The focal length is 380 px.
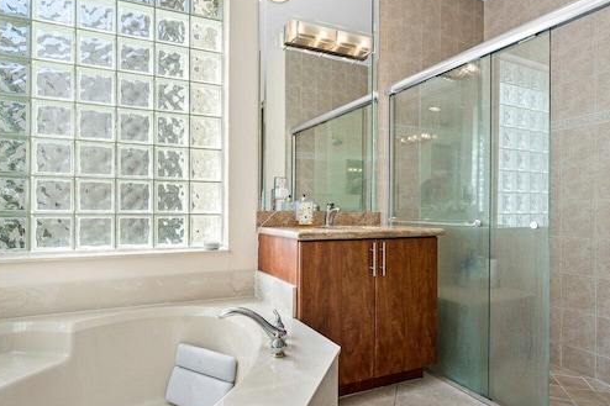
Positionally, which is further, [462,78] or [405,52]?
[405,52]

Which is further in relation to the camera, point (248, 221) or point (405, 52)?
point (405, 52)

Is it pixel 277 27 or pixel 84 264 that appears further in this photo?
pixel 277 27

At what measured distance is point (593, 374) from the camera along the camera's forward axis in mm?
2526

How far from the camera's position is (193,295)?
2087 mm

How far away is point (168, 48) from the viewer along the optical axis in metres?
2.11

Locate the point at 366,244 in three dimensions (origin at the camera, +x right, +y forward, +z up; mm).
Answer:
(314, 2021, -219)

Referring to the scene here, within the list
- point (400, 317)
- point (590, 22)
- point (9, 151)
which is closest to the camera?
point (9, 151)

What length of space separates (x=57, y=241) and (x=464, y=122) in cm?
231

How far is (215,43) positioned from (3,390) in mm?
1942

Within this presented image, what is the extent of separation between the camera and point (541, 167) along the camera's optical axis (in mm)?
1877

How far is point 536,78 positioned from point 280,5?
1.49m

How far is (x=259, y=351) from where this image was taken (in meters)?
1.39

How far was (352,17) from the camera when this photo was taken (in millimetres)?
2697

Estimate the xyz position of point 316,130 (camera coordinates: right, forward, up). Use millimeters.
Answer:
(72, 2531, 479)

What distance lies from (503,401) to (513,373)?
0.55 feet

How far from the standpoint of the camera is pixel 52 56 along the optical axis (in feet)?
6.00

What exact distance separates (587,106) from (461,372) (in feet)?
6.18

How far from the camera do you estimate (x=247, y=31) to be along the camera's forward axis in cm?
225

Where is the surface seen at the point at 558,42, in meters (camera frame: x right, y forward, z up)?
(1.76, 2.79, 1.12)

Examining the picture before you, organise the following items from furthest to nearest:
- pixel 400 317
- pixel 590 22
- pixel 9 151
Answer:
pixel 590 22
pixel 400 317
pixel 9 151

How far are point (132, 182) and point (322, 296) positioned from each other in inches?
46.2

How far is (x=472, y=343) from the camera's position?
2.23 m
